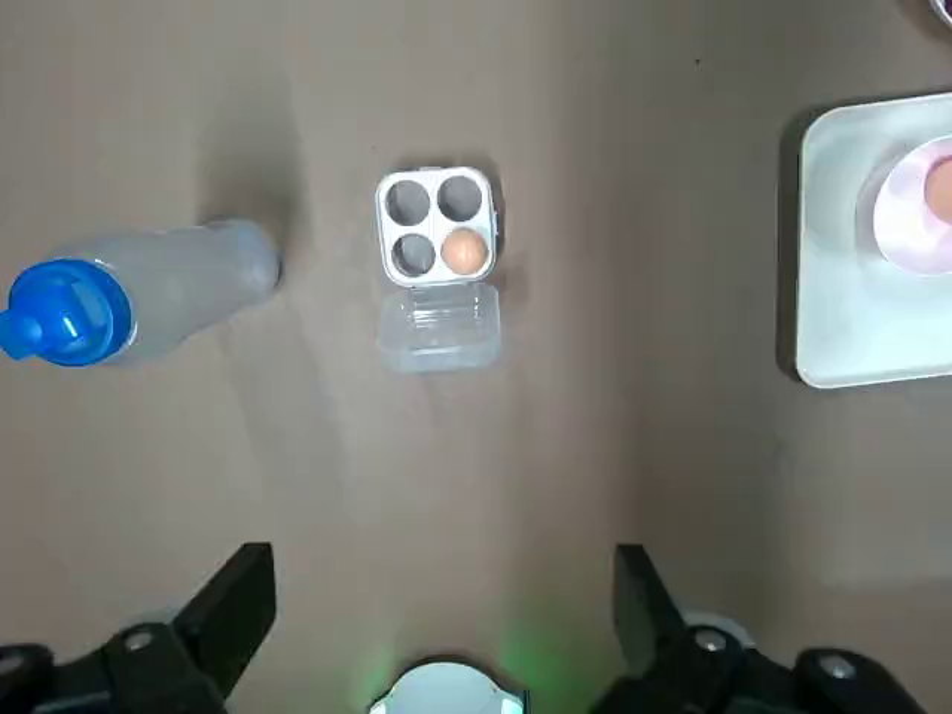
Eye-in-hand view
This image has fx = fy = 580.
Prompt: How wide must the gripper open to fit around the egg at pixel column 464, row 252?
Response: 1.6 inches

